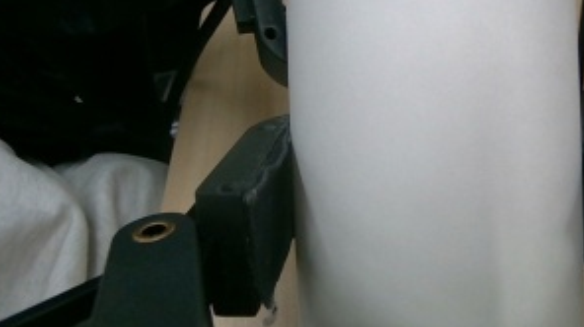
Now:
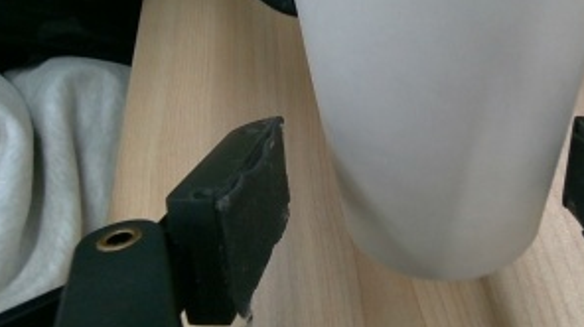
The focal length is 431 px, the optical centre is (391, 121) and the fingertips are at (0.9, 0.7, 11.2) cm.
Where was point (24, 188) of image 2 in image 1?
[83, 262]
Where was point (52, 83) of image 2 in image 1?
[101, 175]
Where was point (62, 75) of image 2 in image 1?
[108, 169]
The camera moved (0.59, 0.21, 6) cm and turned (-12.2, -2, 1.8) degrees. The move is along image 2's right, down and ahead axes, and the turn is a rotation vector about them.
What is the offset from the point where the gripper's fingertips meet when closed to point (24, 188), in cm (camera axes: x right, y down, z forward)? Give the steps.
Match in image 1: (83, 262)
Lens distortion: small
Without the rotation = (83, 262) rotated by (12.2, 2, -1.8) degrees = (121, 172)
Parallax in x = 121 - 24 = 97 px
Pixels from centre = 121 - 391 = -270 px
Depth = (focal length · move right - pixels from centre · move ahead) / parallax = (431 · 0.59 - (-270) · 6) / 97 = (254.29 - (-1620)) / 97 = 1874.29 / 97 = 19.3 cm
Right of the camera ≈ -16.7 cm
Down from the camera ≈ 3.0 cm
From the fingertips = (right, down, depth) - fingertips = (-16.7, 3.0, 19.3) - (0.9, 0.7, 11.2) = (-17.6, 2.3, 8.1) cm
Would closing now pinch that exact spot? no
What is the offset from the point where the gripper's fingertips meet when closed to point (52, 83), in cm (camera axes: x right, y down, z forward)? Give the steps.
Match in image 1: (101, 175)
Lens distortion: small
Without the rotation = (101, 175) rotated by (12.2, 2, -1.8) degrees = (124, 91)
Parallax in x = 124 - 52 = 72 px
Pixels from centre = 124 - 391 = -267 px
Depth = (focal length · move right - pixels from centre · move ahead) / parallax = (431 · 0.59 - (-267) · 6) / 72 = (254.29 - (-1602)) / 72 = 1856.29 / 72 = 25.8 cm
Right of the camera ≈ -20.6 cm
Down from the camera ≈ -2.3 cm
From the fingertips = (right, down, depth) - fingertips = (-20.6, -2.3, 25.8) - (0.9, 0.7, 11.2) = (-21.5, -3.0, 14.6) cm
Would closing now pinch that exact spot? no
